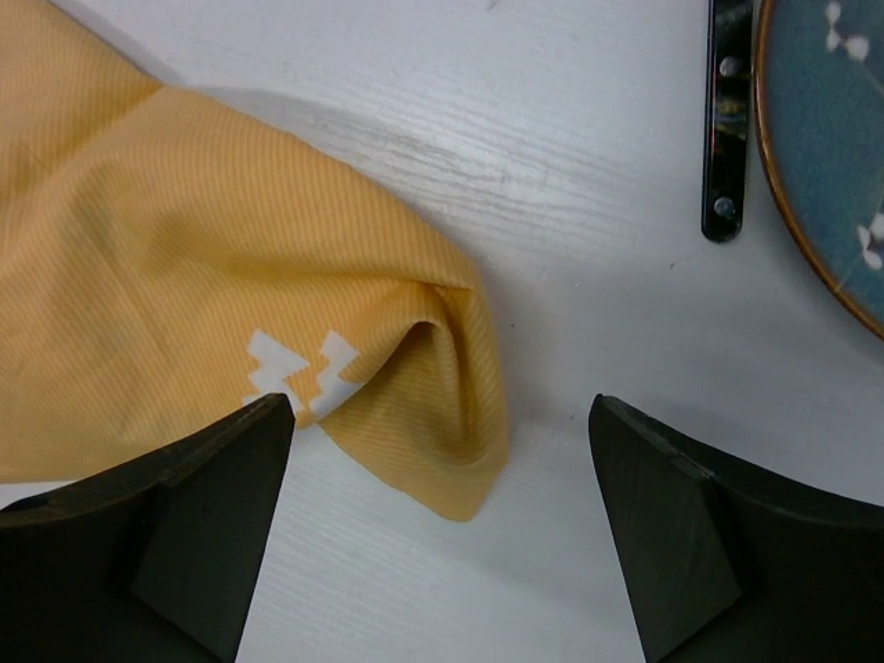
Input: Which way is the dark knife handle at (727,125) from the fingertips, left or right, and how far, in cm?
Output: Roughly 9.8 centimeters to the right.
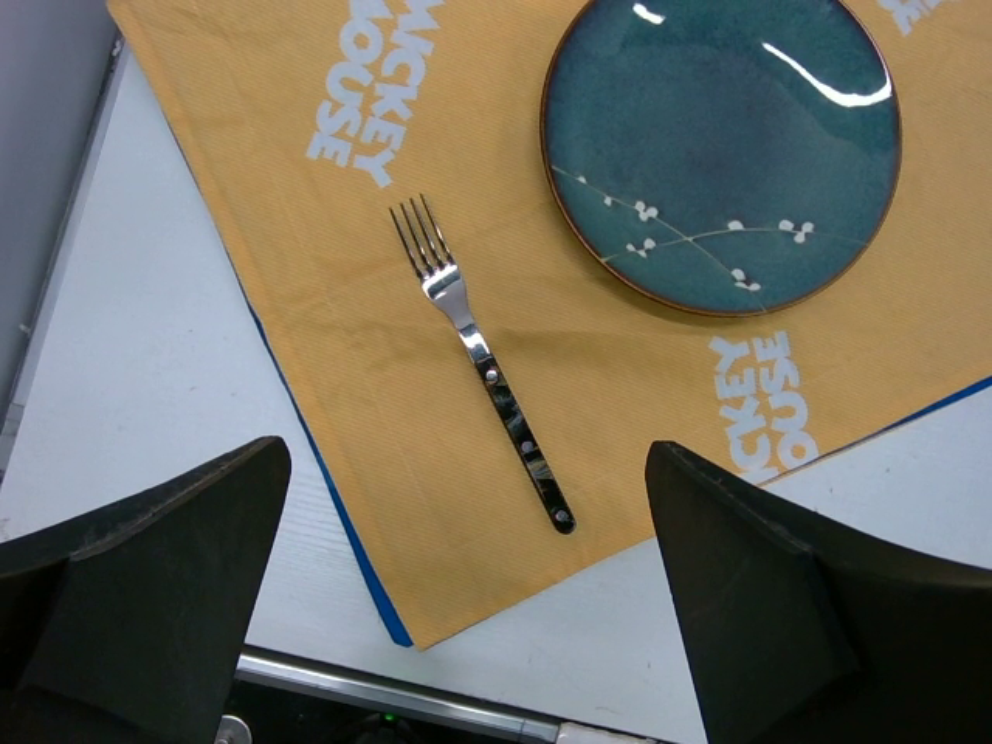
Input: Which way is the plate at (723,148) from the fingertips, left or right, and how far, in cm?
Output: Roughly 14.5 centimeters to the right.
